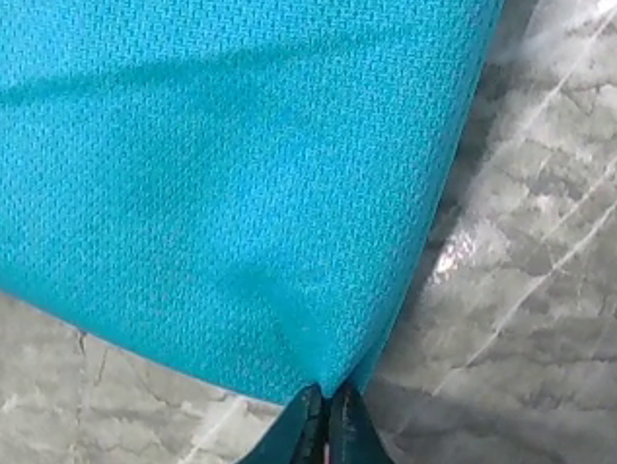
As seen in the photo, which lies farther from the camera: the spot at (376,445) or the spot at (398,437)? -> Looks like the spot at (398,437).
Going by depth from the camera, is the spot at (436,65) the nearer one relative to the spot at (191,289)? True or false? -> true
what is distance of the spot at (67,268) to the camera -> Depth: 6.0 inches.
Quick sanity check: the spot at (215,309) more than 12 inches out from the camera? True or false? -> false
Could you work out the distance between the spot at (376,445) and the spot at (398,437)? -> Close to 1.5 inches.
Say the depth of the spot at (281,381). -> Somewhere near 5.8 inches.
